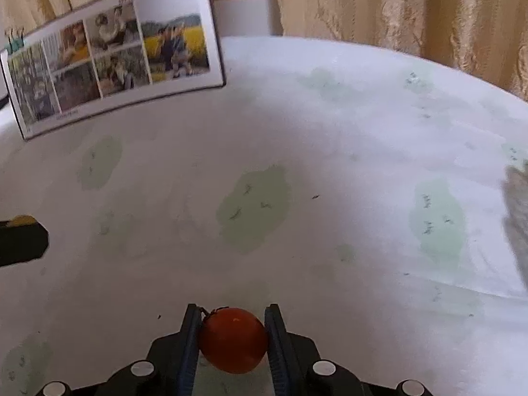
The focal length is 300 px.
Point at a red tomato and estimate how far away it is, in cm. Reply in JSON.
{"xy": [232, 337], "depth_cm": 10.5}
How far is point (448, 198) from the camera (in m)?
0.161
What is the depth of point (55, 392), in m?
0.063
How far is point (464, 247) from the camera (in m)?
0.139
